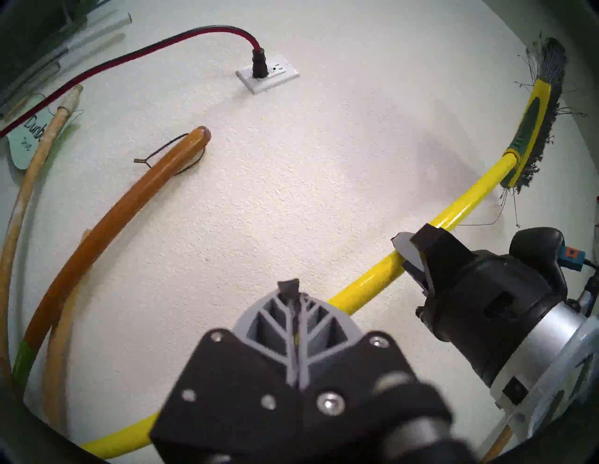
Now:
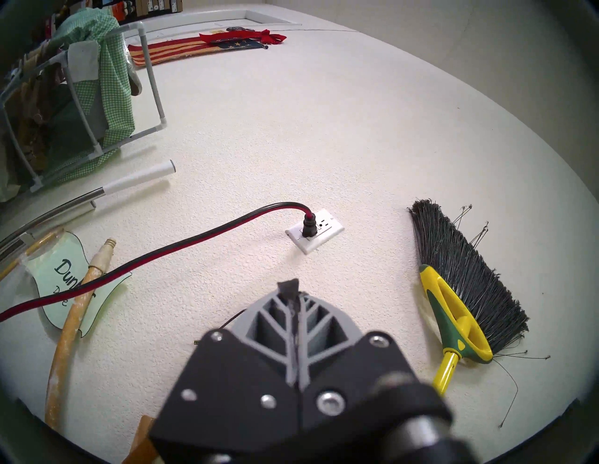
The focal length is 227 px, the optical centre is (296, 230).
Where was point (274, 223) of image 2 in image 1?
[223, 61]
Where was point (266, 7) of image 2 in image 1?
out of view
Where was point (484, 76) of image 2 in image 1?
out of view
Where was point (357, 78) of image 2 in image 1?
out of view
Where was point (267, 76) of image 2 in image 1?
out of view
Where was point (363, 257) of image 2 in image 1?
[314, 104]
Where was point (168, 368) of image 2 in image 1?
[111, 189]
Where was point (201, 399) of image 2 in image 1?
on the gripper
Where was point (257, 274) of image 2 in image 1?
[200, 109]
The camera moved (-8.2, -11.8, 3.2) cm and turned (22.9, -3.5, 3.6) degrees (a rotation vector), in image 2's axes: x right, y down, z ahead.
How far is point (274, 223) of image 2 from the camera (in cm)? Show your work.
In image 1: (223, 61)
Lens distortion: too large to triangulate
Depth ≈ 47.6 cm
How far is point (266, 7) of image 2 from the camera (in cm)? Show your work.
In image 1: out of view, so can't triangulate
Depth ≈ 224.0 cm
